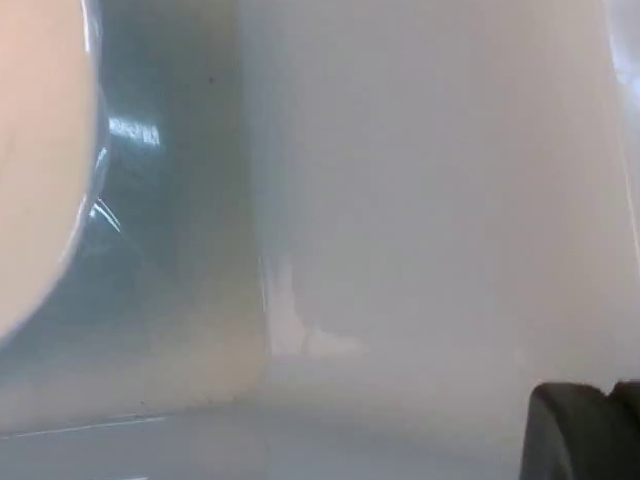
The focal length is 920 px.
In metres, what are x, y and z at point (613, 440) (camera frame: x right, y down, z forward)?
(0.031, 0.022, 0.103)

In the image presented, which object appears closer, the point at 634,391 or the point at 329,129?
the point at 634,391

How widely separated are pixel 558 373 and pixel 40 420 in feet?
0.51

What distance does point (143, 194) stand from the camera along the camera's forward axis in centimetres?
29.7

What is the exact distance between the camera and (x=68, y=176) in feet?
0.61

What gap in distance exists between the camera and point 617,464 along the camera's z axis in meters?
0.10

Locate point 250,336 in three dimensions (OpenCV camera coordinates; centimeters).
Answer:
(-2.3, 3.2, 30.3)

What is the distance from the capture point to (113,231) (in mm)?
290

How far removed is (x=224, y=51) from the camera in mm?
321

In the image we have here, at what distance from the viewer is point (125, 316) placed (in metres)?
0.29

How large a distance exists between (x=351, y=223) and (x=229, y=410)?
3.07 inches

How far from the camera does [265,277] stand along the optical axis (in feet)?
1.00

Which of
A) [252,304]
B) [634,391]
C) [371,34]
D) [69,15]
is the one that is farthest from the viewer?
[252,304]

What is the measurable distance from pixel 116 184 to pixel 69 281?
0.04 metres

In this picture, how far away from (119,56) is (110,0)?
0.02 m

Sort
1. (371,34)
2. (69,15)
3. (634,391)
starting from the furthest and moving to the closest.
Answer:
(371,34) > (69,15) > (634,391)

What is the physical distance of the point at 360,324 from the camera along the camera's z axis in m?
0.26

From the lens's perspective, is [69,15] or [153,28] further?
[153,28]

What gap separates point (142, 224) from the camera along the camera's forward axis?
29.5cm

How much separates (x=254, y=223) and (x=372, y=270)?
0.07 m

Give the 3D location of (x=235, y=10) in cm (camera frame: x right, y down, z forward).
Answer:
(-3.0, -8.1, 32.5)

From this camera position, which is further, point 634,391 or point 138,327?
point 138,327

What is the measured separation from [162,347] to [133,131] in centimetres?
7.1
